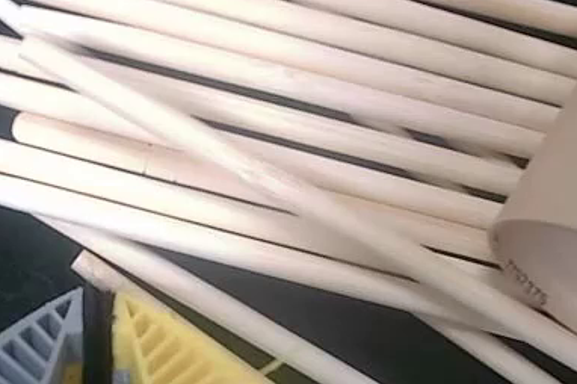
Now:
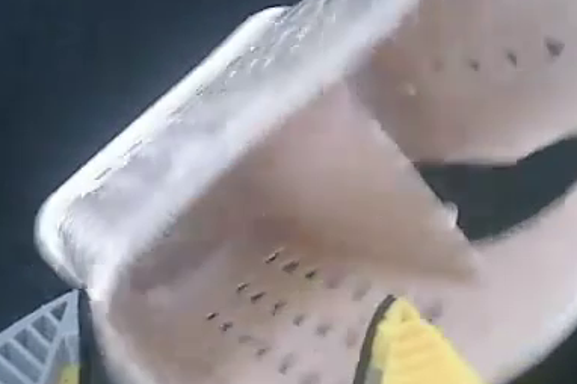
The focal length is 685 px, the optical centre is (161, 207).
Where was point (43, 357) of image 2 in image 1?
on the gripper
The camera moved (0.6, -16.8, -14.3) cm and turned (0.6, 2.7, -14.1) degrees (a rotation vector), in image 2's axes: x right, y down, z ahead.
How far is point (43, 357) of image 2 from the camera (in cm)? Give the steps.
Match in image 1: it moves with the camera, so can't triangulate
Estimated depth ≈ 10.8 cm
